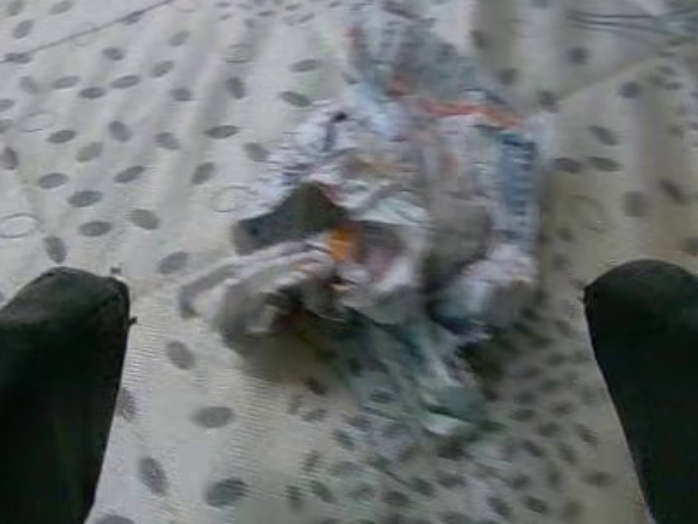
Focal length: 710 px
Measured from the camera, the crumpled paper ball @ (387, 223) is 14.0 centimeters away.
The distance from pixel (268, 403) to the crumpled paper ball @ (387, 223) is 4.6 centimeters.
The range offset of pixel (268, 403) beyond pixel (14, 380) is 8.6 centimeters.
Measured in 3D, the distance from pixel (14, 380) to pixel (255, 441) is 8.6 centimeters.
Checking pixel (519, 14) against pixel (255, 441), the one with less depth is pixel (255, 441).
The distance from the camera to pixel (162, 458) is 14.5 centimeters.
